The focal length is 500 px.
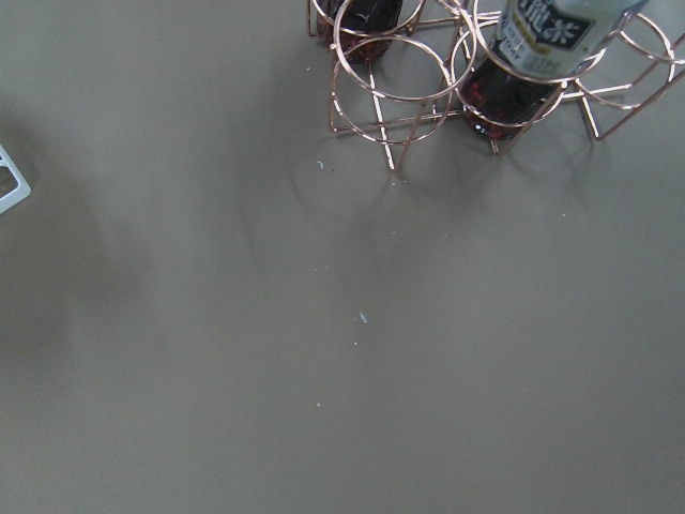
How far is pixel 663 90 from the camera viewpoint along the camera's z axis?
1.187 feet

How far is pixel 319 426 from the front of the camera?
1.190ft

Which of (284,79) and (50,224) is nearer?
(50,224)

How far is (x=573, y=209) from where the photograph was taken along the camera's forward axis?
0.408m

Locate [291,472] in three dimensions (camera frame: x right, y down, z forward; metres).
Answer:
(-0.037, 0.152, 0.355)

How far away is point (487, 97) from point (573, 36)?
0.101 m

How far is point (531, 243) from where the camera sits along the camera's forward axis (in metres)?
0.400

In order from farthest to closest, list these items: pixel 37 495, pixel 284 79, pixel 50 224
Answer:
pixel 284 79 > pixel 50 224 > pixel 37 495

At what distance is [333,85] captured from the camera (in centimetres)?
40.7

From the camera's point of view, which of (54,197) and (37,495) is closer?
(37,495)

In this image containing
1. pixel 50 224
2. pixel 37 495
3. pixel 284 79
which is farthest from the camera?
pixel 284 79

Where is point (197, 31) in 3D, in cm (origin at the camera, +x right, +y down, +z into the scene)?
(-12.3, -19.4, 42.2)

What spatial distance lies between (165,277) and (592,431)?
13.46 inches

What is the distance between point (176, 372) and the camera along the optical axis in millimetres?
365

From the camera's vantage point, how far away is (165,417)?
359mm

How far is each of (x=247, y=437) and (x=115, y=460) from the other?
0.308ft

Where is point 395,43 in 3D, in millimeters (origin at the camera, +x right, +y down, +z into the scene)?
(45, -187, 429)

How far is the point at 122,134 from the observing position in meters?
0.400

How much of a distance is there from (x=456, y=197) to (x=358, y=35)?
14.6cm

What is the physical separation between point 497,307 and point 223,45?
12.31 inches

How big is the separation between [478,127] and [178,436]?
1.083ft

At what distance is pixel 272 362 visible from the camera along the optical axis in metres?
0.370
